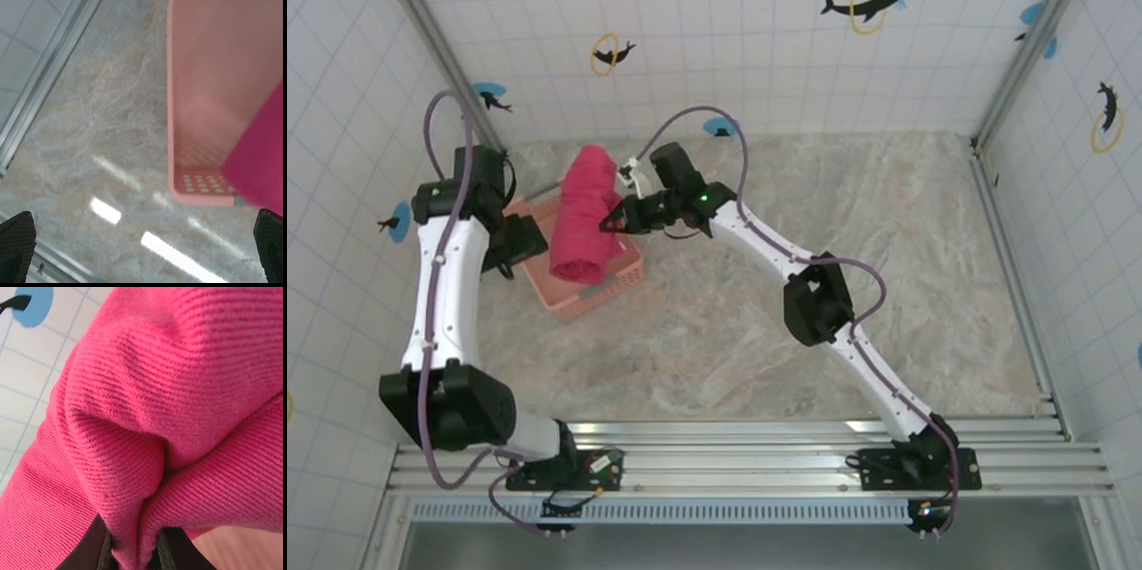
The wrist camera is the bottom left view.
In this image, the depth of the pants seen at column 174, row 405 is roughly 5 centimeters.
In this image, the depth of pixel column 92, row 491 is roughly 6 centimeters.
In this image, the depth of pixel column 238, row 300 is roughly 5 centimeters.
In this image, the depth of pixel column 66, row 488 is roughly 10 centimeters.
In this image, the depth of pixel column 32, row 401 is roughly 44 centimeters.
